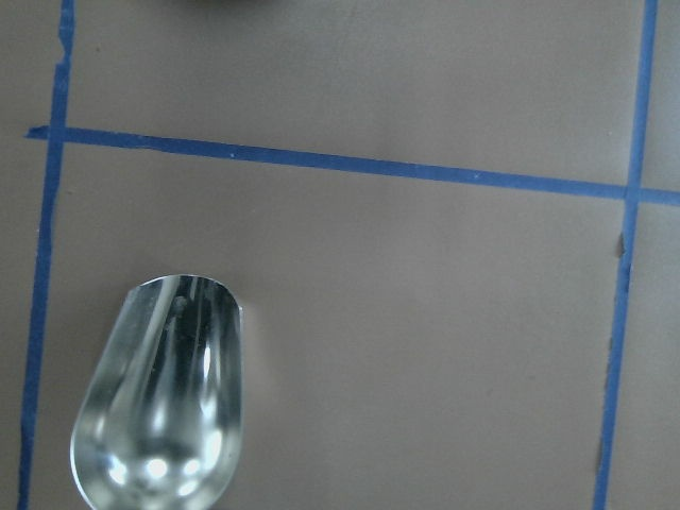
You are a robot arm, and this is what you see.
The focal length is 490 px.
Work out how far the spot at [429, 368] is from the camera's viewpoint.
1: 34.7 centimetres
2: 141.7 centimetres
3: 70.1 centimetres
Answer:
1
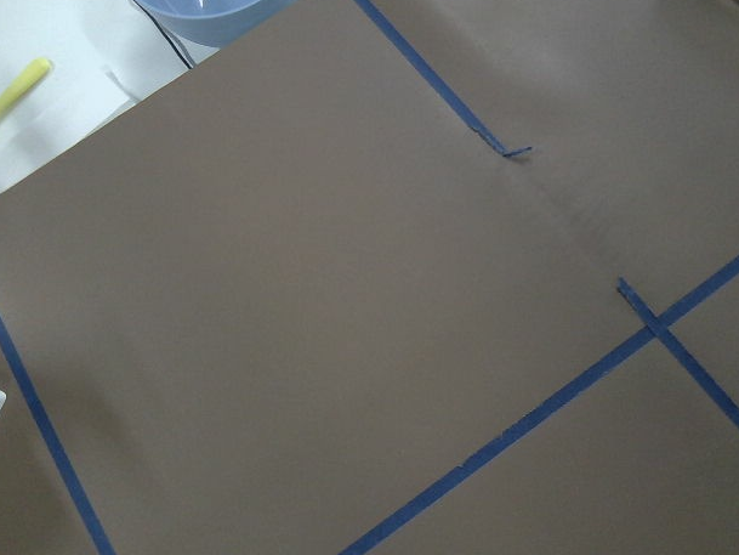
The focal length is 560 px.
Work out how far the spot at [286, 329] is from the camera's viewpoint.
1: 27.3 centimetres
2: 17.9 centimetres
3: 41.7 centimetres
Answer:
3
